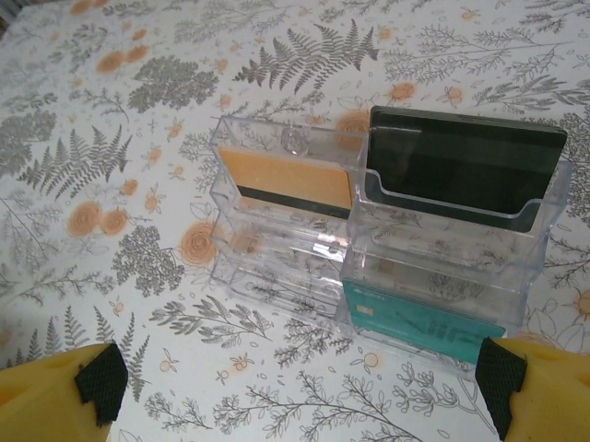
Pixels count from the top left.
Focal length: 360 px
the tan card located at (290, 180) depth value	22.4cm
spatial distance the tan card located at (290, 180) to the dark card located at (462, 162)	9.7cm
extra depth of the spot at pixel (5, 191) over the teal card located at (415, 319)	21.5cm
estimated depth of the dark card located at (462, 162)	18.0cm
sensor-to-spot at pixel (159, 357) distance	28.6cm
the spot at pixel (182, 208) → the teal card located at (415, 319) length	23.2cm
the spot at pixel (13, 113) camera depth	49.2cm
